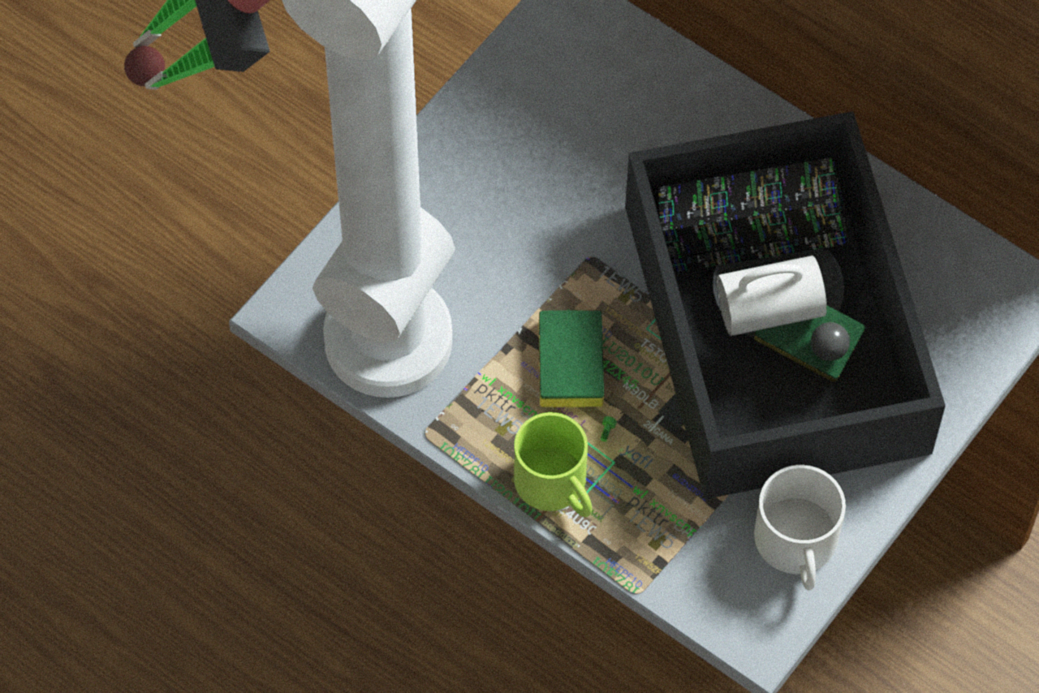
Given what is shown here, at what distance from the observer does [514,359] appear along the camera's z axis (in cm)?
368.8

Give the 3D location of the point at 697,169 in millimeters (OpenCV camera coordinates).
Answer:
(201, -200, 3715)

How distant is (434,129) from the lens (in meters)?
3.831

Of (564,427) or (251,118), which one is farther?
(251,118)

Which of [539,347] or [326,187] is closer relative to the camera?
[539,347]

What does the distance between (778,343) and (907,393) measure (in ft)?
0.510

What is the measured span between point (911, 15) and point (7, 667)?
1.562m

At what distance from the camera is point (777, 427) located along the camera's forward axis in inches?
143.61

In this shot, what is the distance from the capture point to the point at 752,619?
354.6 cm

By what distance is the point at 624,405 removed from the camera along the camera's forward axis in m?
3.662

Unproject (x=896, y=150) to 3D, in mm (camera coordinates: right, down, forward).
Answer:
(450, -234, 3920)

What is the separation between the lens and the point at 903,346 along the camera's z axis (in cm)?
361.7

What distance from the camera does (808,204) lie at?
142.93 inches

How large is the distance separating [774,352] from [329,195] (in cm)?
122.4

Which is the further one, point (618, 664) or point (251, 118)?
point (251, 118)

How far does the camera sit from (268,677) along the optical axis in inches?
173.50

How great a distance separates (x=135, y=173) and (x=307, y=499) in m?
0.585
